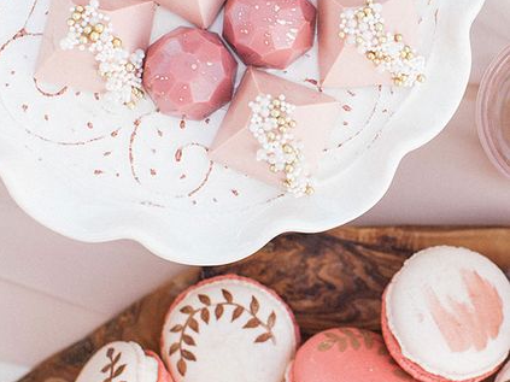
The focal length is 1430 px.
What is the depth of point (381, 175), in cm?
43.5
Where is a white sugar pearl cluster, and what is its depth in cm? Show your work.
Position in the image: (106, 52)
Opposite edges: (74, 7), (139, 99)
Span in pixels = sqrt((139 - 74)**2 + (99 - 7)**2) = 113 px
Actual span ~ 3.3 cm
Distance from the camera = focal length * actual span / span in pixels = 1430 * 3.3 / 113 = 41.8 cm
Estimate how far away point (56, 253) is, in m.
0.499
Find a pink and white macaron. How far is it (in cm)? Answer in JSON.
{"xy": [229, 345], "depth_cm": 47.8}
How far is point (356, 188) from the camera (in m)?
0.439
